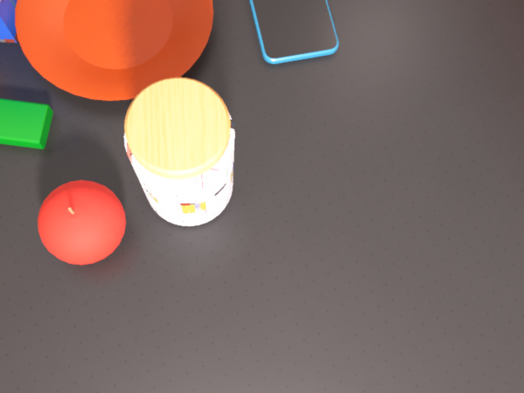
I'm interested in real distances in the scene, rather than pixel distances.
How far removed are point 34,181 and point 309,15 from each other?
301 millimetres

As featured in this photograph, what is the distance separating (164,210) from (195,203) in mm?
43

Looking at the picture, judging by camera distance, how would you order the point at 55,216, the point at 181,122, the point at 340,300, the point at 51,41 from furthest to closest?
the point at 51,41, the point at 340,300, the point at 55,216, the point at 181,122

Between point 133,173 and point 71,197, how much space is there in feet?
0.271

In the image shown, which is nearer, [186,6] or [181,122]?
[181,122]

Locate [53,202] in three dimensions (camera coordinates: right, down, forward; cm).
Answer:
(-16.2, 0.5, 46.2)

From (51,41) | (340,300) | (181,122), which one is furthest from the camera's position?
(51,41)

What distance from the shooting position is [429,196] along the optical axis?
21.42 inches

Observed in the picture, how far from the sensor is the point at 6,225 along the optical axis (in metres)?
0.514

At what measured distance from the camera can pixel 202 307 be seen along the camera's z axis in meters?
0.504

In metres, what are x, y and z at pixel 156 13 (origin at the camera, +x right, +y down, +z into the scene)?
(-0.102, -0.178, 0.577)

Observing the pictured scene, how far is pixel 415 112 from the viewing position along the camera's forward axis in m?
0.567

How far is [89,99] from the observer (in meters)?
0.552

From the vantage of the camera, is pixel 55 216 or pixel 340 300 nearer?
pixel 55 216

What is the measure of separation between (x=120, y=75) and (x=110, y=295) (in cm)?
20.2

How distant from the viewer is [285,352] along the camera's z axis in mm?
498

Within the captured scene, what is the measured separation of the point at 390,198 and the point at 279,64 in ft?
0.546

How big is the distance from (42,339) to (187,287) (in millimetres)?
126

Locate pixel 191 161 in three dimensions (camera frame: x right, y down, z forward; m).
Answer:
(-0.046, -0.023, 0.393)

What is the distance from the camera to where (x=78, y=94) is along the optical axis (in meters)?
0.531

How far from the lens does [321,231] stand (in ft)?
1.735

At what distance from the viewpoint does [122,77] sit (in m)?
0.550

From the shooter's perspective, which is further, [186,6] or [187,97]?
[186,6]
